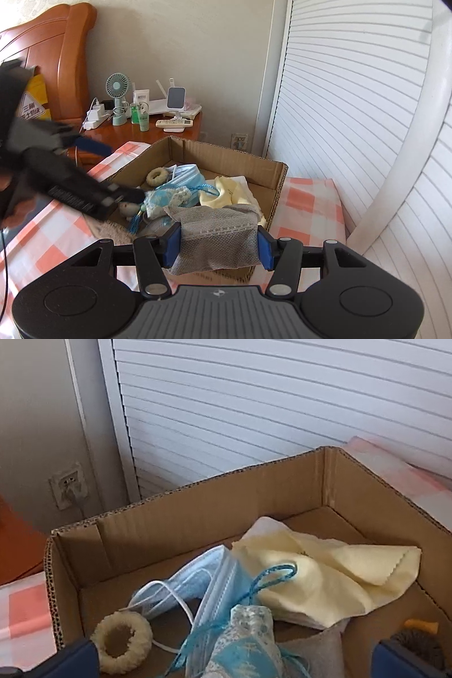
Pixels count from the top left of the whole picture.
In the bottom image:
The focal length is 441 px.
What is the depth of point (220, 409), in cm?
68.7
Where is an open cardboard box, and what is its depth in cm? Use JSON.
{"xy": [335, 480], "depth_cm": 38.6}
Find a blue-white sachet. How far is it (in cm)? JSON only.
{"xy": [243, 663], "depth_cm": 22.6}
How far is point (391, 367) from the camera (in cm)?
45.4
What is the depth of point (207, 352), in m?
0.637
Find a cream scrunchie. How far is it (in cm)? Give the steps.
Location: (122, 644)
Edges: (114, 612), (132, 671)
Apparent span = sqrt((132 - 114)^2 + (671 - 612)^2) = 62 px
True span ≈ 4.0 cm
Distance from the camera = focal length * true span / apparent span = 441 * 4.0 / 62 = 28.5 cm
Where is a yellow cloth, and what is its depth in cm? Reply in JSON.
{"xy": [335, 574], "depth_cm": 29.0}
